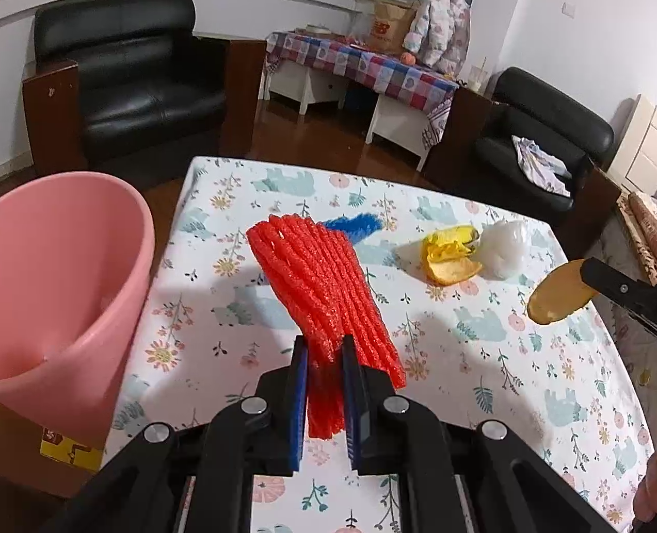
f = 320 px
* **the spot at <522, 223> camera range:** 28.7 cm
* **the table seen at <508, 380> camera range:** 22.2 cm
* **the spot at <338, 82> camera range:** 200.4 cm
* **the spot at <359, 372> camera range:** 9.3 cm
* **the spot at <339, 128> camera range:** 190.6 cm
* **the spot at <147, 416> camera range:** 14.3 cm
